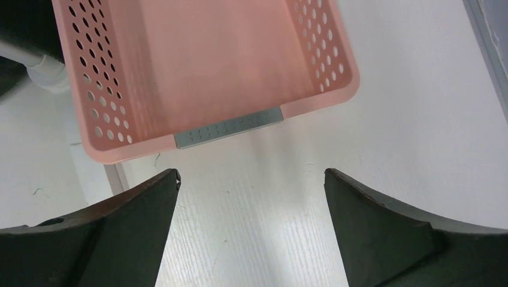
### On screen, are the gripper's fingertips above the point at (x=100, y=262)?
Yes

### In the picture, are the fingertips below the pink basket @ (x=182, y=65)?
Yes

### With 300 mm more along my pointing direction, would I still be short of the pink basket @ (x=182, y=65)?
No

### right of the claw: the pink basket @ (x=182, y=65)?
No

